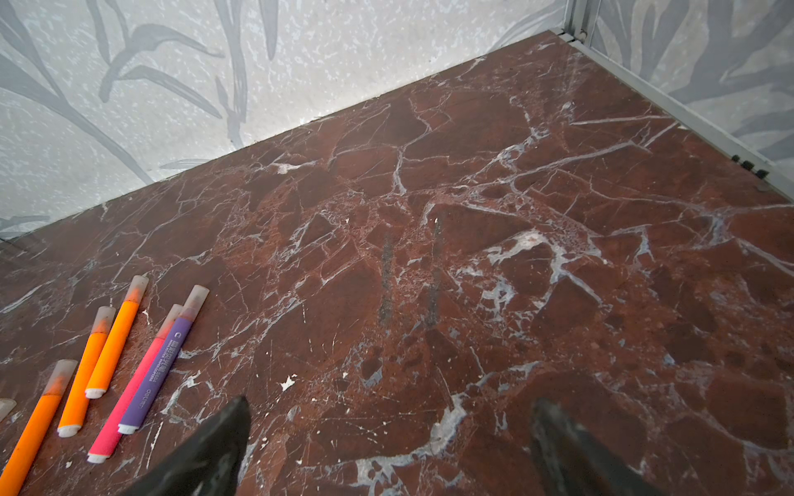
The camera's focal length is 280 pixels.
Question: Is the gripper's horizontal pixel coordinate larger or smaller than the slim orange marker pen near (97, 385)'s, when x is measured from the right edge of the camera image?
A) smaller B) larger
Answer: A

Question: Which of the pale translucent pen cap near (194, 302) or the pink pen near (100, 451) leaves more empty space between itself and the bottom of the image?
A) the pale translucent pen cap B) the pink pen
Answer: A

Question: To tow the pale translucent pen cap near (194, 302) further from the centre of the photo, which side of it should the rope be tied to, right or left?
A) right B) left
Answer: B

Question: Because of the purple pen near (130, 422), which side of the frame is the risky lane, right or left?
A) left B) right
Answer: A

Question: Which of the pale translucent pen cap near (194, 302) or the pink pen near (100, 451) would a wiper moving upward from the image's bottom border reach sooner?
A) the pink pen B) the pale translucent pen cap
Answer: A

